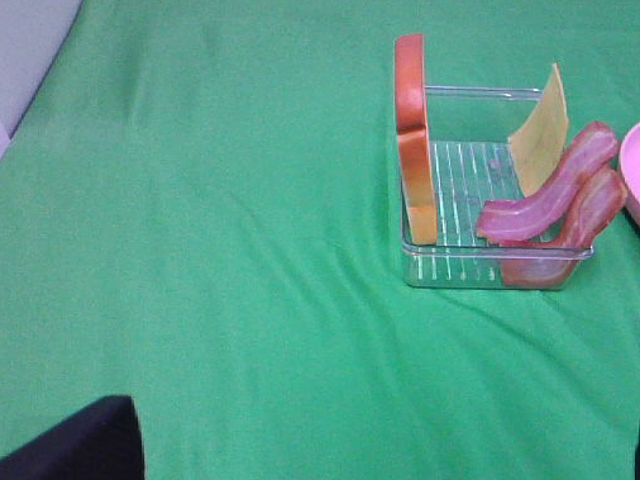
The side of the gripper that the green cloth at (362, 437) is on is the left.
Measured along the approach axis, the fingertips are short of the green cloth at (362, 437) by 221 mm.
